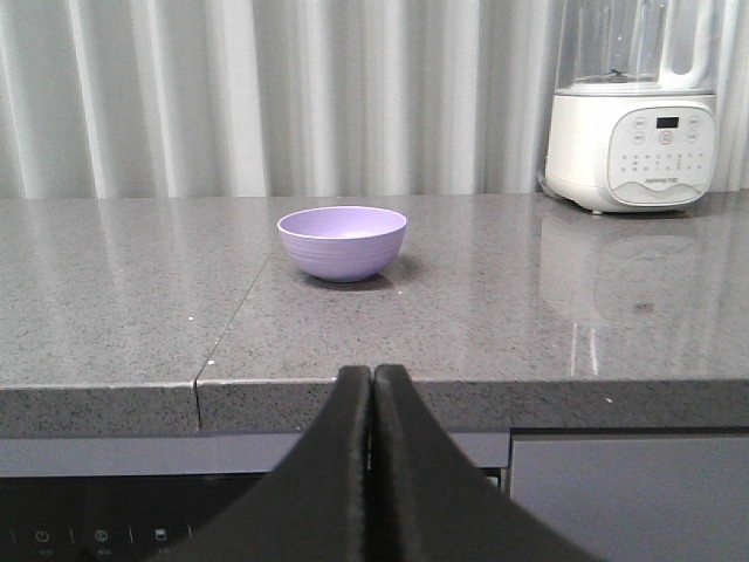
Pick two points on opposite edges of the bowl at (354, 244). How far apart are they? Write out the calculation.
Real size ≈ 11.5 cm
Opposite edges: (283, 244), (400, 244)
Apparent size = 400 − 283 = 117 px
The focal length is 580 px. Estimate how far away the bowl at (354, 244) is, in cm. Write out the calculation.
Distance from the camera = focal length × real size / apparent size = 580 × 11.5 / 117 = 57.0 cm
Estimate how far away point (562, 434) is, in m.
0.436
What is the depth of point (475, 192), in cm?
102.1
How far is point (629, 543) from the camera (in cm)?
46.4
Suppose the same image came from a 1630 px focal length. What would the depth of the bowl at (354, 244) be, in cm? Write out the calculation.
Distance from the camera = focal length × real size / apparent size = 1630 × 11.5 / 117 = 160.2 cm
